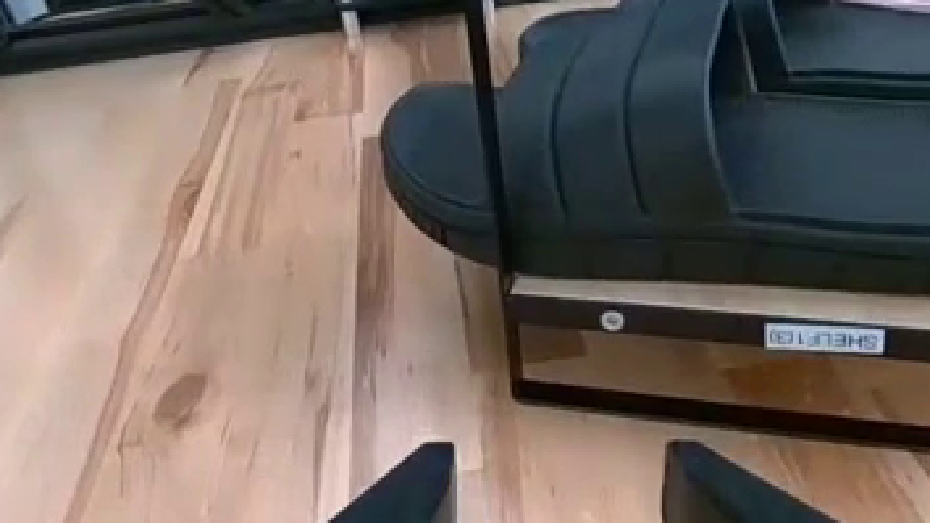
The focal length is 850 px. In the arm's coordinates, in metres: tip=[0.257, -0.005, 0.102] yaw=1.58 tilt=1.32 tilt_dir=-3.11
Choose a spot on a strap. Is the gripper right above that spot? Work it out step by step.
Strap: pixel (610, 140)
Where the gripper would land: below the image
Offset right in the image ~ 0.023 m
Offset up in the image ~ 0.160 m
Image right, in the arm's axes = (cos(yaw), sin(yaw)) = (cos(1.58), sin(1.58)) = (-0.009, 1.000)
Image up, in the arm's axes = (-sin(yaw), cos(yaw)) = (-1.000, -0.009)
Move = offset right * image right + offset up * image up = 0.023 * (-0.009, 1.000) + 0.160 * (-1.000, -0.009) = (-0.160, 0.022) m
Goal = tip + move = (0.257, -0.005) + (-0.160, 0.022) = (0.097, 0.017) m
Distance to move = sqrt((-0.160)**2 + 0.022**2) = 0.162 m
Lined up (within 0.02 m)? 0.162 >= 0.02, so no
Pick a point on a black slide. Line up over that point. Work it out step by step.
Black slide: pixel (831, 48)
Where the gripper would land: below the image
Offset right in the image ~ 0.125 m
Offset up in the image ~ 0.269 m
Image right, in the arm's axes = (cos(yaw), sin(yaw)) = (cos(1.58), sin(1.58)) = (-0.009, 1.000)
Image up, in the arm's axes = (-sin(yaw), cos(yaw)) = (-1.000, -0.009)
Move = offset right * image right + offset up * image up = 0.125 * (-0.009, 1.000) + 0.269 * (-1.000, -0.009) = (-0.270, 0.123) m
Goal = tip + move = (0.257, -0.005) + (-0.270, 0.123) = (-0.013, 0.118) m
Distance to move = sqrt((-0.270)**2 + 0.123**2) = 0.297 m
Lined up to begin with (within 0.02 m)? 0.297 >= 0.02, so no
